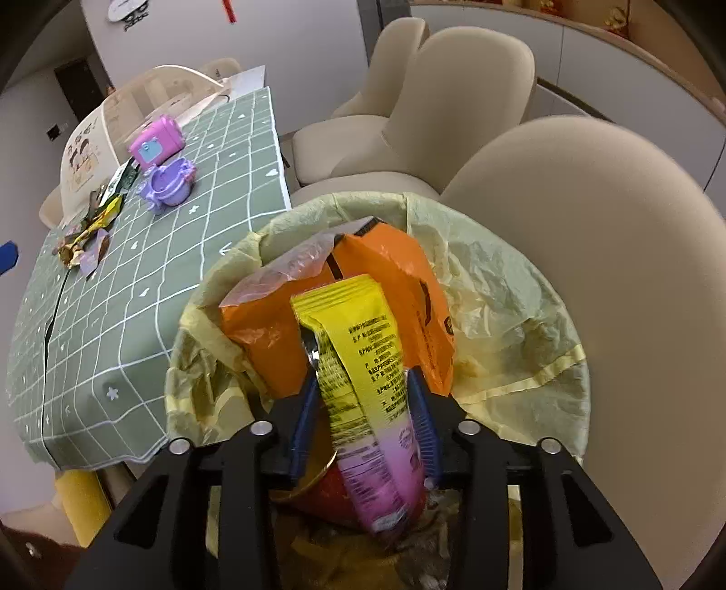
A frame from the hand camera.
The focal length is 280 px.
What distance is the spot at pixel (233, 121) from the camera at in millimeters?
393 millimeters

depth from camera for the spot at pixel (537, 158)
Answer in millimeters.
130 millimeters

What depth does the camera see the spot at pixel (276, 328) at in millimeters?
131 millimeters

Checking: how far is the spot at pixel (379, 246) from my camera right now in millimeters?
134 millimeters

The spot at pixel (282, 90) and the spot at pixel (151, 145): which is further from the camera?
The spot at pixel (282, 90)

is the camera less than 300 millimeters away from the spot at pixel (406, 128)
No

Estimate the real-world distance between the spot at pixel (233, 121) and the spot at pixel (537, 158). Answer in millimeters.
499 millimeters

